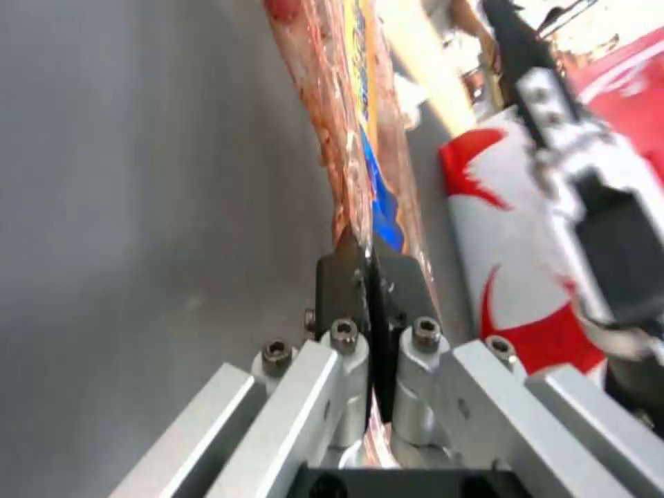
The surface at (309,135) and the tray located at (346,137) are 0.090 meters apart.
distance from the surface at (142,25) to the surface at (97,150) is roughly 0.053 meters
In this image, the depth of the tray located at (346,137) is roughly 0.133 meters.
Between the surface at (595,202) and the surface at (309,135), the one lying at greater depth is the surface at (309,135).
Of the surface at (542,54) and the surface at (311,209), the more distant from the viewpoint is the surface at (311,209).
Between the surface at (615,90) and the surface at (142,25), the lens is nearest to the surface at (142,25).
